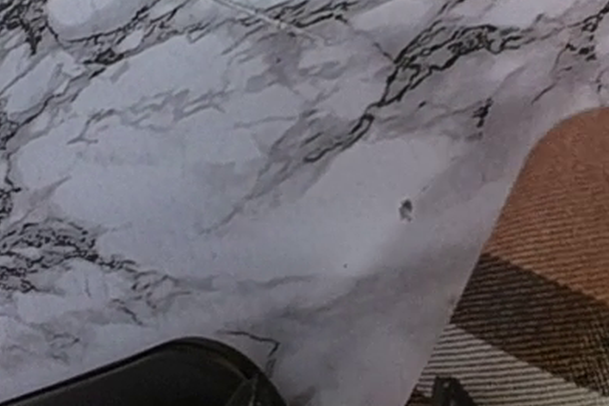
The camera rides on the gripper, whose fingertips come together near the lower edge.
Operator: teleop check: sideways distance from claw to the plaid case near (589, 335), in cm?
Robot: Just about 4.5 cm to the right.
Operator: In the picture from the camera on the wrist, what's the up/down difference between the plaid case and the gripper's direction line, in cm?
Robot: Moving 1.6 cm up aligns it.
